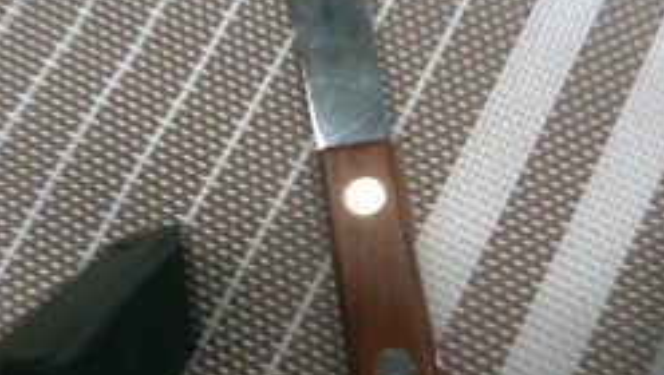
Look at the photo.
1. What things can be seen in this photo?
There is a wooden-handled knife on a striped woven mat, with a dark angular piece, likely part of the gripper, at the lower left.
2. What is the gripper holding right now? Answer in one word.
Nothing
3. Please estimate how far the knife at pixel column 376, row 301 lies from the point at column 590, row 111.
~54 millimetres
4. Which is the more distant of the knife at pixel column 376, row 301 and the point at column 309, row 132?
the point at column 309, row 132
5. How far does the point at column 499, row 218 lie from the point of view of this shot?
~99 millimetres
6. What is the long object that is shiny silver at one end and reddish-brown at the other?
It looks like a knife with a wooden handle.
